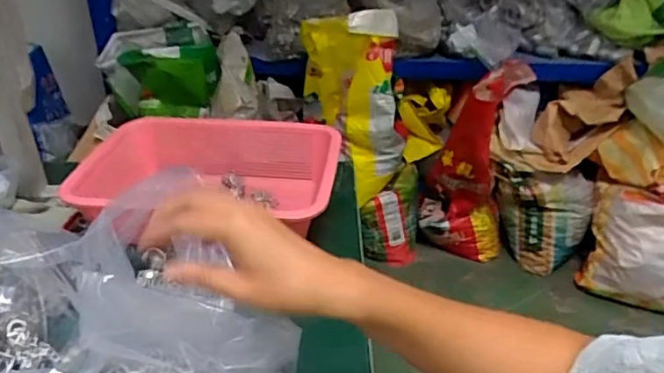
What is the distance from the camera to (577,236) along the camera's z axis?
5.978ft

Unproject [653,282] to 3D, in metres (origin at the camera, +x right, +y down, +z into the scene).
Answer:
(0.935, 0.280, 1.627)

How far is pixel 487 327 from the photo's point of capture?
0.392 meters

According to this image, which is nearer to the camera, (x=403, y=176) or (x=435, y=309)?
(x=435, y=309)

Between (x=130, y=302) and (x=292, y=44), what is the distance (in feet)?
4.863

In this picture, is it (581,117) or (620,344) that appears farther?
(581,117)

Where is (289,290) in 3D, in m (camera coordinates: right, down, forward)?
(-0.026, 0.063, 0.331)

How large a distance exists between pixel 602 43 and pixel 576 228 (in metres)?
0.619

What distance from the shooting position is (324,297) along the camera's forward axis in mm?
338

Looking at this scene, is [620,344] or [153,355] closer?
[620,344]

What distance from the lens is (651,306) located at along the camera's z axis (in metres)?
1.728

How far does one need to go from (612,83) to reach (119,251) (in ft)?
5.860

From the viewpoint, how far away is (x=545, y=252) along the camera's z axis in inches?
71.52

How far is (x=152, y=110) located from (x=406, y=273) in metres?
0.986

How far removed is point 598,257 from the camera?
5.615 ft

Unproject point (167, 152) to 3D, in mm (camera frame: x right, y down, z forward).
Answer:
(-241, -50, 791)

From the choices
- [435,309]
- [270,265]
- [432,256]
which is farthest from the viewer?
[432,256]

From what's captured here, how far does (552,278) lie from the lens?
71.53 inches

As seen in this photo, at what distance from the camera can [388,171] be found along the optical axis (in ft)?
5.664

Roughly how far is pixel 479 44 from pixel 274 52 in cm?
69.7

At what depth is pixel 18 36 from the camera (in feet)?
2.095

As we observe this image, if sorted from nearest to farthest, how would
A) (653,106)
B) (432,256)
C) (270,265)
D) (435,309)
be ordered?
(270,265) < (435,309) < (653,106) < (432,256)

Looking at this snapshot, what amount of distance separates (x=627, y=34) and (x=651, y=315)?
0.912 m
